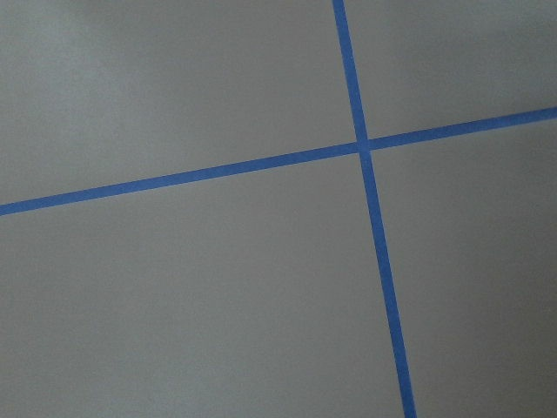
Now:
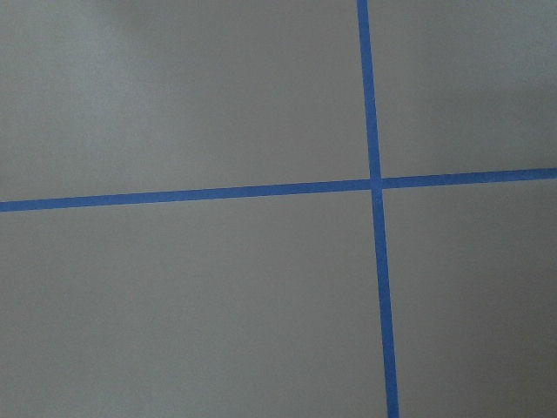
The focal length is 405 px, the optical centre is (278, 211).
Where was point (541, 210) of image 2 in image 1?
[535, 154]
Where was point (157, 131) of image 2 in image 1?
[131, 117]
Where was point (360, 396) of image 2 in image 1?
[369, 362]
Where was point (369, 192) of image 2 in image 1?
[357, 155]
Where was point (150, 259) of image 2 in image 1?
[141, 250]
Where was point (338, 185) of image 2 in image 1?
[325, 151]
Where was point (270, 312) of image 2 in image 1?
[269, 289]
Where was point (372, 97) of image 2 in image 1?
[350, 56]
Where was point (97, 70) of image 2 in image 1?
[61, 60]
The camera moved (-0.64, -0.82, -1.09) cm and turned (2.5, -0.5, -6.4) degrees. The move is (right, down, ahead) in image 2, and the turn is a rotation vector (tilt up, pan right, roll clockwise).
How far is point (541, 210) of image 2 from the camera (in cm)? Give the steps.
In image 1: (535, 154)
Lens distortion: small
With the camera's turn undone = (535, 154) rotated by (-2.5, 0.5, 6.4) degrees = (543, 201)
Disparity in y = 201 - 210 = -9 px, too small to triangulate
Depth by eye ≈ 35.7 cm
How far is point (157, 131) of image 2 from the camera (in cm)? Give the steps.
In image 1: (131, 117)
Lens distortion: small
With the camera's turn undone = (131, 117) rotated by (-2.5, 0.5, 6.4) degrees = (147, 120)
Disparity in y = 120 - 131 = -11 px
Pixels from centre = 120 - 211 = -91 px
Depth = (focal length × move down - pixels from centre × move ahead) / disparity = (405 × (-0.82) - (-91) × (-1.09)) / (-11) = (-332.1 - 99.19) / (-11) = -431.29 / (-11) = 39.2 cm
